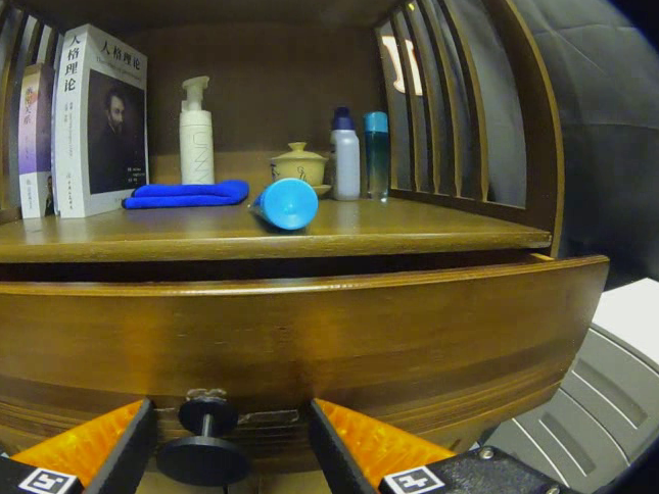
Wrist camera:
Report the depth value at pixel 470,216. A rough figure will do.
309 mm.
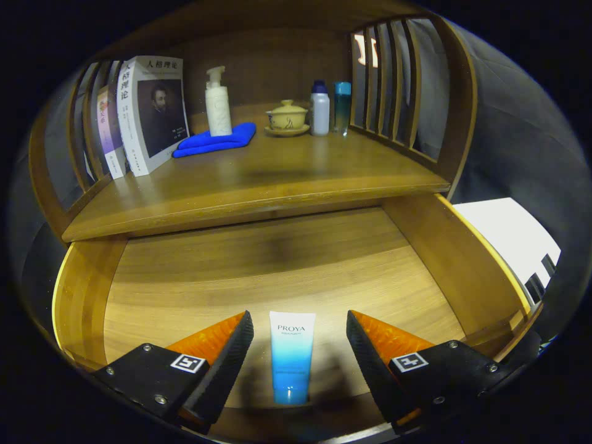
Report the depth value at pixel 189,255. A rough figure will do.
274 mm.
